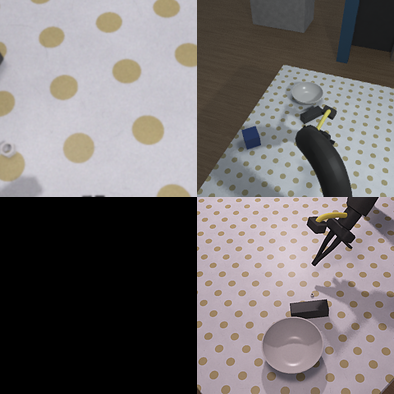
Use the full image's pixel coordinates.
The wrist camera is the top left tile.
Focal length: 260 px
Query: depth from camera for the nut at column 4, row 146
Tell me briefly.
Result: Roughly 17.2 cm.
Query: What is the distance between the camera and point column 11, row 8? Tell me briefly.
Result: Its depth is about 23.4 cm.
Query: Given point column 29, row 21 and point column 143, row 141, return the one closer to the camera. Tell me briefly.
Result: Point column 143, row 141 is nearer the lens.
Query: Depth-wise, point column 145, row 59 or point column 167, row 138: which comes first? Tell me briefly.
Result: It looks like point column 167, row 138 is nearer.
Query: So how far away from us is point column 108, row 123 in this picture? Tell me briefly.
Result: Around 18.1 cm.
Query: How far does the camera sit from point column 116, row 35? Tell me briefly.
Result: Somewhere near 21.6 cm.
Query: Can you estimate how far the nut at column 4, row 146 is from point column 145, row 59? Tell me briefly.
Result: About 12.3 cm apart.
